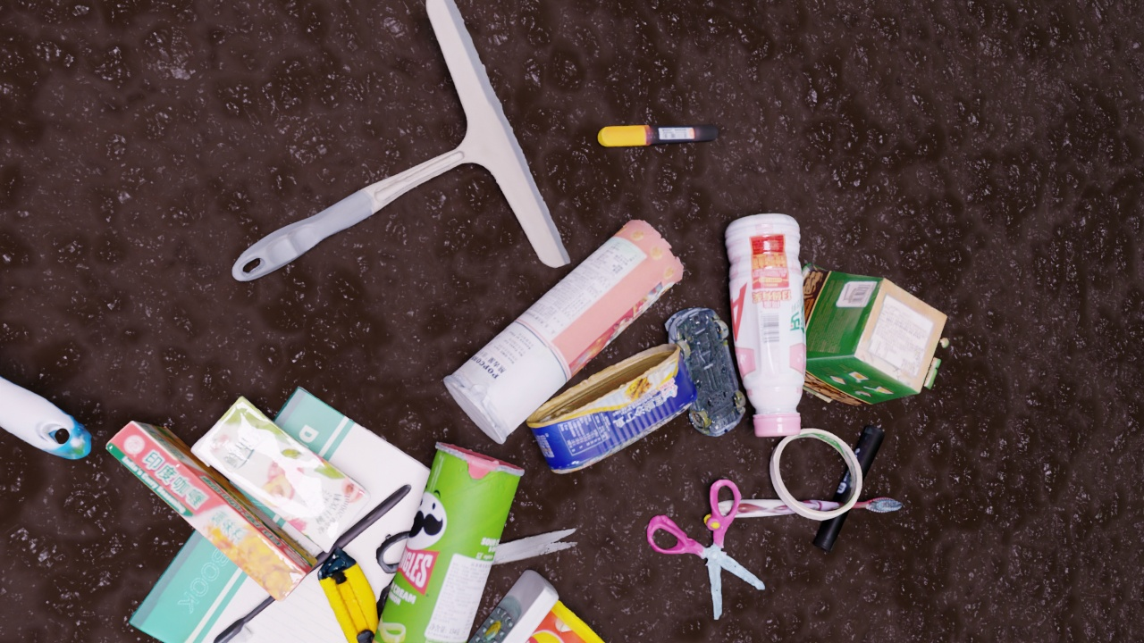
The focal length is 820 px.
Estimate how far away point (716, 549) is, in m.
0.741
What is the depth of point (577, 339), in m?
0.652
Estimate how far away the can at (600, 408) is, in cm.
69.7
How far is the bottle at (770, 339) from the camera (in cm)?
74.1
